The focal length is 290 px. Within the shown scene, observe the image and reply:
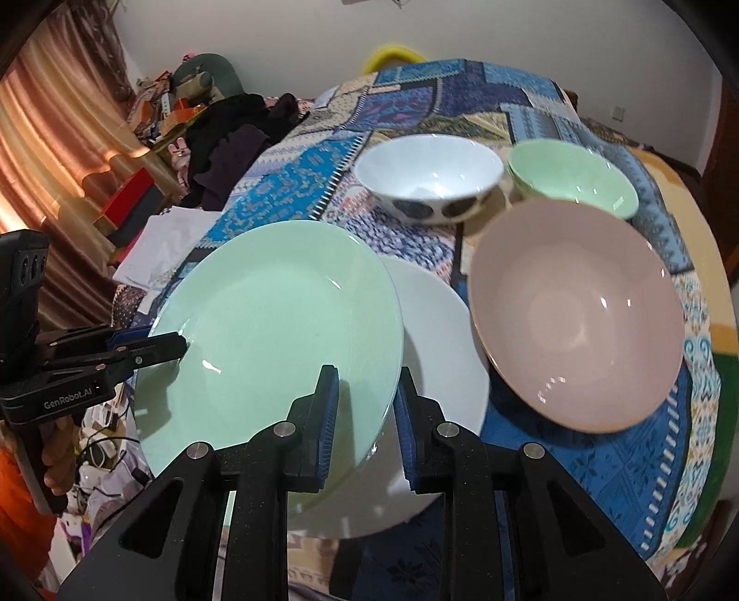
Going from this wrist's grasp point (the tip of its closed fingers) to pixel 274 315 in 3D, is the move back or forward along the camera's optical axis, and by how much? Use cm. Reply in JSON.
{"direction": "forward", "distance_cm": 3.1}

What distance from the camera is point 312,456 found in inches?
2.78

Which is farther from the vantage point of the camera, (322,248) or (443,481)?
(322,248)

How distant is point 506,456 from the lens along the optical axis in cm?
6.6

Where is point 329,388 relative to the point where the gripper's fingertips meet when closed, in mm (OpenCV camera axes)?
(-13, -6, -25)

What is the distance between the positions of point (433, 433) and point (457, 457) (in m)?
0.012

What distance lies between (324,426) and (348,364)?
0.156 feet

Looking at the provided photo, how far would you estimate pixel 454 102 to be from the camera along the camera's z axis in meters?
0.437

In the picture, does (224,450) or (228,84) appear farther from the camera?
(228,84)

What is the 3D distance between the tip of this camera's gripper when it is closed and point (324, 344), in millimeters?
30

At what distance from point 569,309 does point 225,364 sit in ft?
0.745

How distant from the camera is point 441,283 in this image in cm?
17.5

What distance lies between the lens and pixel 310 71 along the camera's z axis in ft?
3.601

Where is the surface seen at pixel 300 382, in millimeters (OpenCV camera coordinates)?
(-30, 37, 135)

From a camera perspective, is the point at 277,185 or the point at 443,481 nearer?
the point at 443,481

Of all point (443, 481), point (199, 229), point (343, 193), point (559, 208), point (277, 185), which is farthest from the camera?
point (199, 229)

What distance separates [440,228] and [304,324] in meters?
0.148

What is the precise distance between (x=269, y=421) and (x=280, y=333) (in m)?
0.049

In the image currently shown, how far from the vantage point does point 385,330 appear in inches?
5.01

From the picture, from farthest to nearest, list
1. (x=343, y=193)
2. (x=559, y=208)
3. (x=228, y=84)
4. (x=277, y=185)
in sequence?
(x=228, y=84) → (x=277, y=185) → (x=343, y=193) → (x=559, y=208)

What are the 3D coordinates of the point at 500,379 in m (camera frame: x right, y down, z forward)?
(0.083, 0.043, 0.153)

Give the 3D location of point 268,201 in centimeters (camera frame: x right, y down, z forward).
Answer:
(-13.2, -14.9, 37.1)

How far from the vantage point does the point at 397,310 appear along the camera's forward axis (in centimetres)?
12.8

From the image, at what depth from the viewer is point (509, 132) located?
0.334 meters

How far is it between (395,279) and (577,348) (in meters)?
0.133

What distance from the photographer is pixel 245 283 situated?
0.177 metres

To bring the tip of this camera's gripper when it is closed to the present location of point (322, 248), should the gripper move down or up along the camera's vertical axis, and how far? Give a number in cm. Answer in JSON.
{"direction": "up", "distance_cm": 7.1}
